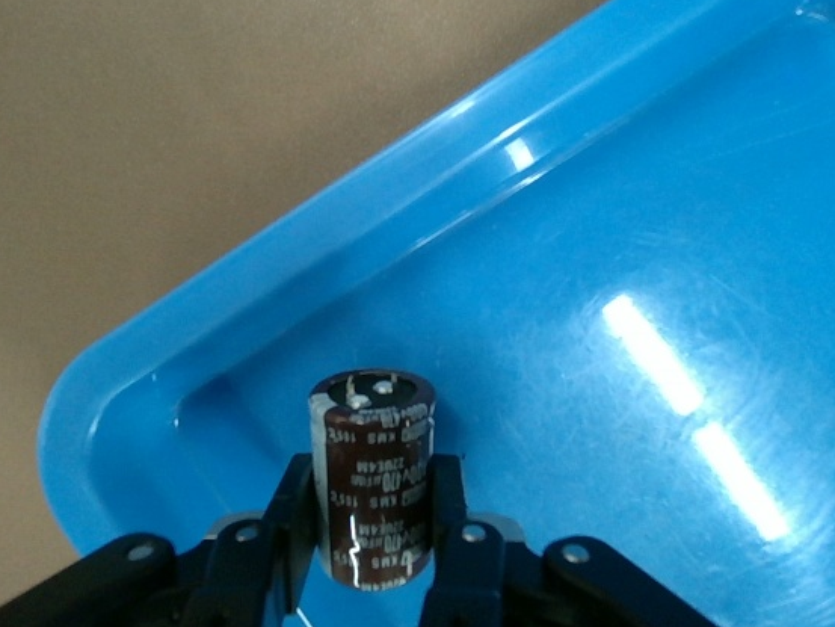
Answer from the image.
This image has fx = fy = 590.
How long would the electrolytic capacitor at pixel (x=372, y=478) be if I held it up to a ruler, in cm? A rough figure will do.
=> 5 centimeters.
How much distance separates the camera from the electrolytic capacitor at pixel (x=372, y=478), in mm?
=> 130 millimeters.
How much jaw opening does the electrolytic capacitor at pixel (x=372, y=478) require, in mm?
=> 26 millimeters.
